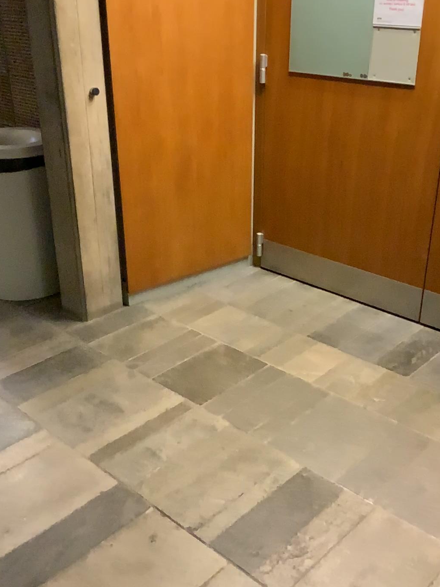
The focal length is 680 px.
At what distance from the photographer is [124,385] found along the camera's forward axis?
2.60 metres

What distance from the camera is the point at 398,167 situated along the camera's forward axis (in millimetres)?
2872

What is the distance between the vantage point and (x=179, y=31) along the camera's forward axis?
2.89m

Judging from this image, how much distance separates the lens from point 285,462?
2.19 m

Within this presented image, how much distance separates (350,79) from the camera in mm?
2883

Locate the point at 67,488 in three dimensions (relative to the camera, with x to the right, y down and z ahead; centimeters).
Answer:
(-46, 59, 208)

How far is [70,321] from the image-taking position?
3.08 m

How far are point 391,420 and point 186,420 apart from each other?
0.72 meters

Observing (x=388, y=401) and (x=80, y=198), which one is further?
(x=80, y=198)

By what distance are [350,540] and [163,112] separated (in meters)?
1.93

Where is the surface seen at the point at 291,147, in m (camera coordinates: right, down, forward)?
(0.34, -0.69, 3.22)

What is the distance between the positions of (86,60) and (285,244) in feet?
4.37

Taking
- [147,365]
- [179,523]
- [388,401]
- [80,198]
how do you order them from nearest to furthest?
[179,523] → [388,401] → [147,365] → [80,198]

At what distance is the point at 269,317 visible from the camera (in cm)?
310

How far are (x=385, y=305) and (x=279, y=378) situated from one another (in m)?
0.79

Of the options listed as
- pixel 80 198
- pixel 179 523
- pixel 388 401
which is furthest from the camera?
pixel 80 198

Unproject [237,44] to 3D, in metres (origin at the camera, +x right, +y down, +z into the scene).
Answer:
(0.08, -1.15, 3.12)

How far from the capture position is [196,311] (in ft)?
10.4

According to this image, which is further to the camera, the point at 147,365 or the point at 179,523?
the point at 147,365

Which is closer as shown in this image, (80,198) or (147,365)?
(147,365)

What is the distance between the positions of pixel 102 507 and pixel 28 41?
1773 mm

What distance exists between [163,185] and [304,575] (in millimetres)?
1879

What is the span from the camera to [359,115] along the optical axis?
2919mm
